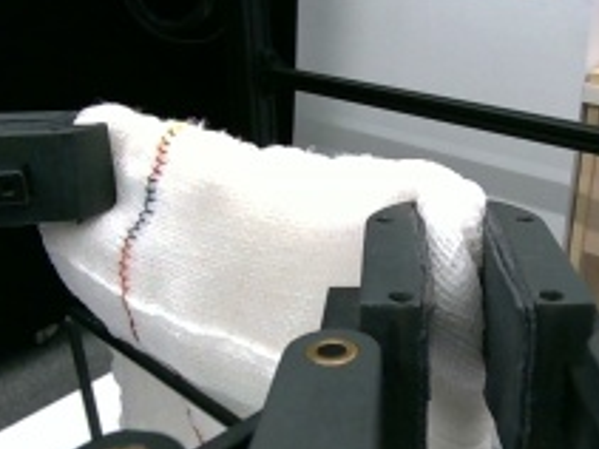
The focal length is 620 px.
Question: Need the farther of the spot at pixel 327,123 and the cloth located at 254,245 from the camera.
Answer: the spot at pixel 327,123

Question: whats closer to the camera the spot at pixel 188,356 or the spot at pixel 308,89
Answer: the spot at pixel 188,356

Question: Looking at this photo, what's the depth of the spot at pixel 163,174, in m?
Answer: 0.17 m

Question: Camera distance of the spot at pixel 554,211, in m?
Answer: 1.35 m

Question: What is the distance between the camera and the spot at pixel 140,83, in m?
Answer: 1.51 m

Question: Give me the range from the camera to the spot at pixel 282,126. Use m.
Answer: 1.59 m

